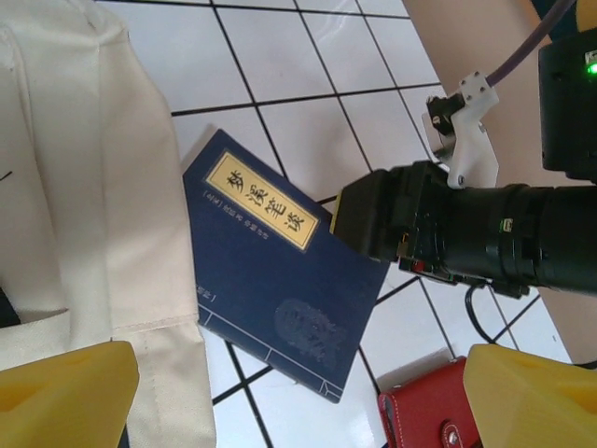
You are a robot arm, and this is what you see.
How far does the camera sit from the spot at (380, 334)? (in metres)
0.318 m

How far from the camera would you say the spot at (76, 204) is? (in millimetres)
191 mm

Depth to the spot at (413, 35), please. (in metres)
0.485 m

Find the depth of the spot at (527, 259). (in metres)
0.189 m

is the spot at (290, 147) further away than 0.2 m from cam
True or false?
true

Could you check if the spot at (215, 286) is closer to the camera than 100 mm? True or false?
false

